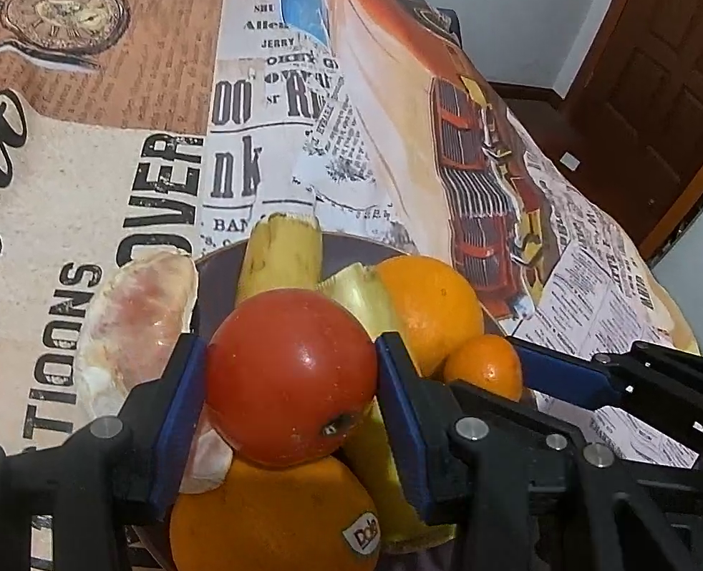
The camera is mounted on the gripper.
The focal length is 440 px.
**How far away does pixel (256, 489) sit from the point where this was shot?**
about 0.112 meters

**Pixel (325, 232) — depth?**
about 0.237 meters

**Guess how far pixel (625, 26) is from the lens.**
about 1.453 meters

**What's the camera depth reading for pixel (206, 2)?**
about 0.369 meters

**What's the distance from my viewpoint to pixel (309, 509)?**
about 0.113 meters

